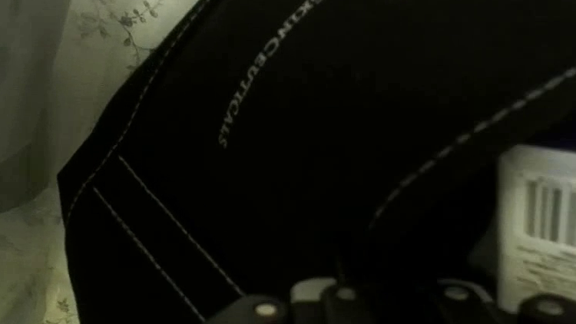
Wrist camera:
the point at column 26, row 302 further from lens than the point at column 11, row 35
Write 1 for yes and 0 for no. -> 1
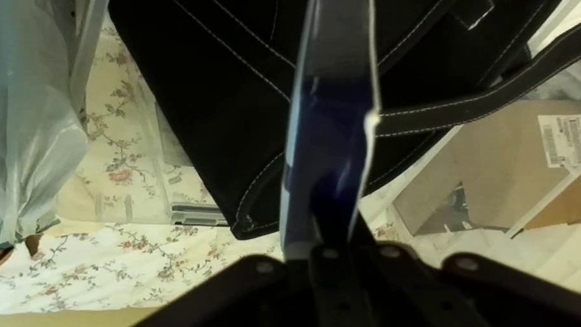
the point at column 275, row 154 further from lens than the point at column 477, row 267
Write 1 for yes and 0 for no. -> 1
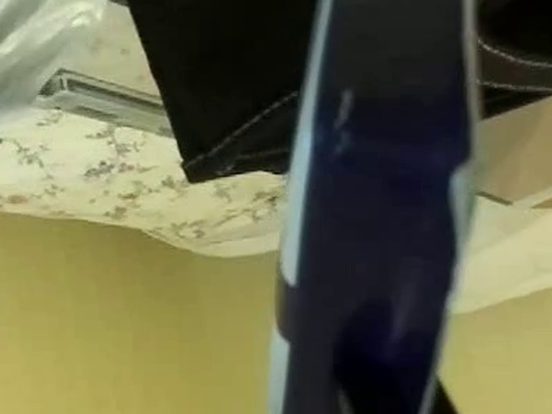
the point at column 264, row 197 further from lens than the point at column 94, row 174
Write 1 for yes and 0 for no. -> 1
